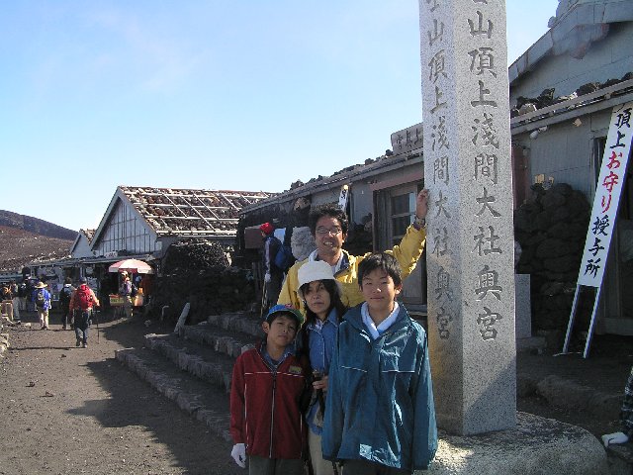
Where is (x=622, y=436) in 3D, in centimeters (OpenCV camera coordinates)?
(184, 120, 339)

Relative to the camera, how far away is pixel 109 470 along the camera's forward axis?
5.66 metres

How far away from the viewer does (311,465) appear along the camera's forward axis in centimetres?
314

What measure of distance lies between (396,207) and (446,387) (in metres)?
7.00

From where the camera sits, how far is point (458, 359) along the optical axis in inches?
127

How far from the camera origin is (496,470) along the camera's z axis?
2.86m

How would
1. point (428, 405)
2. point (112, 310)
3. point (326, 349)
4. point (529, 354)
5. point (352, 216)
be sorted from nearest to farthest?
point (428, 405) < point (326, 349) < point (529, 354) < point (352, 216) < point (112, 310)

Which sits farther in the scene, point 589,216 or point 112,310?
point 112,310

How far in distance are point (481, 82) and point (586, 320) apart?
14.5 feet

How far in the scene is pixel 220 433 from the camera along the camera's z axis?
6.45m

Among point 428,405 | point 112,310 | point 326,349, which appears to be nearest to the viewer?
point 428,405

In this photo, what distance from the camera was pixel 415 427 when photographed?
2537 millimetres

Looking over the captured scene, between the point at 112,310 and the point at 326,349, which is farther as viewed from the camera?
the point at 112,310

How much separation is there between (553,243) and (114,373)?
27.2 ft

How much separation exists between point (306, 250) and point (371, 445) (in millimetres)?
5994

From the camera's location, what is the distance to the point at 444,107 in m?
3.36

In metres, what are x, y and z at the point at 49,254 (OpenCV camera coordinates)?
(-16.22, 1.05, 34.38)

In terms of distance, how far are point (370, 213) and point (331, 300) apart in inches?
304

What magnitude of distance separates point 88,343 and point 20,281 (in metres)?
20.0

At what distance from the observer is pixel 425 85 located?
353 cm

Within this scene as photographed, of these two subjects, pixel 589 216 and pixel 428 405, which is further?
pixel 589 216

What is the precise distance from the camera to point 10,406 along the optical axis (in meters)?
8.38

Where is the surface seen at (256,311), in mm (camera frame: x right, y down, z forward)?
(-1385, 1706, 13078)
